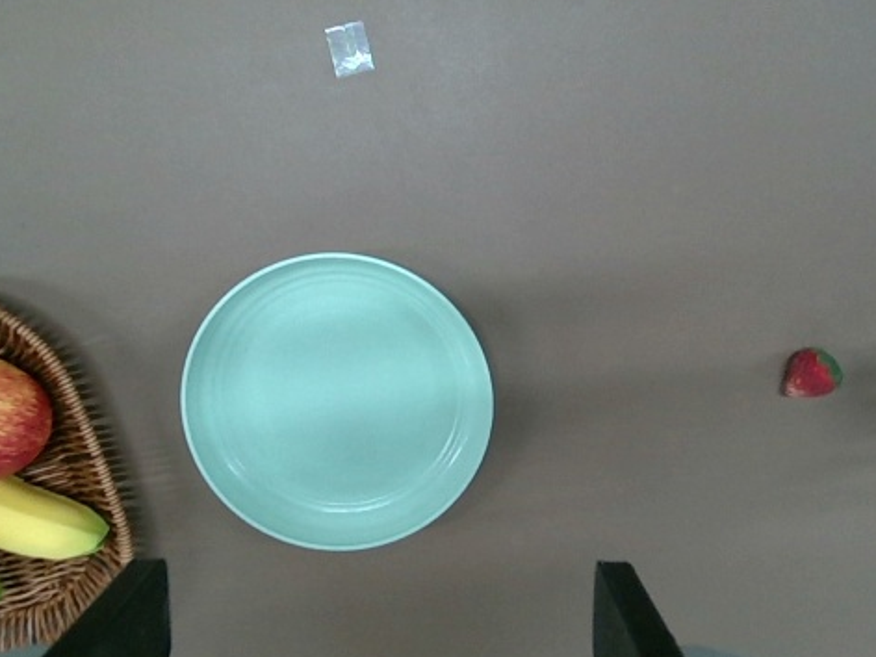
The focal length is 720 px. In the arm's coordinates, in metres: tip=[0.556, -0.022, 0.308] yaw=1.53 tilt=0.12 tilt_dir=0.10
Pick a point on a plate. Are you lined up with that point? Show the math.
Plate: pixel (338, 401)
Going straight down, the gripper lands at: (405, 304)
Offset right in the picture ~ -0.045 m
Offset up in the picture ~ -0.065 m
Picture right, in the arm's axes = (cos(yaw), sin(yaw)) = (cos(1.53), sin(1.53)) = (0.041, 0.999)
Picture up, in the arm's axes = (-sin(yaw), cos(yaw)) = (-0.999, 0.041)
Move = offset right * picture right + offset up * picture up = -0.045 * (0.041, 0.999) + (-0.065) * (-0.999, 0.041) = (0.063, -0.048) m
Target = tip + move = (0.556, -0.022) + (0.063, -0.048) = (0.619, -0.070) m
Distance to move = sqrt(0.063**2 + (-0.048)**2) = 0.079 m
Lined up (within 0.02 m)? 0.079 >= 0.02, so no
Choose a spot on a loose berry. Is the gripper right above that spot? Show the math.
Loose berry: pixel (811, 375)
Going straight down, the gripper lands at: (405, 304)
Offset right in the picture ~ 0.266 m
Offset up in the picture ~ -0.051 m
Picture right, in the arm's axes = (cos(yaw), sin(yaw)) = (cos(1.53), sin(1.53)) = (0.041, 0.999)
Picture up, in the arm's axes = (-sin(yaw), cos(yaw)) = (-0.999, 0.041)
Move = offset right * picture right + offset up * picture up = 0.266 * (0.041, 0.999) + (-0.051) * (-0.999, 0.041) = (0.062, 0.264) m
Target = tip + move = (0.556, -0.022) + (0.062, 0.264) = (0.618, 0.242) m
Distance to move = sqrt(0.062**2 + 0.264**2) = 0.271 m
Lined up (within 0.02 m)? 0.271 >= 0.02, so no
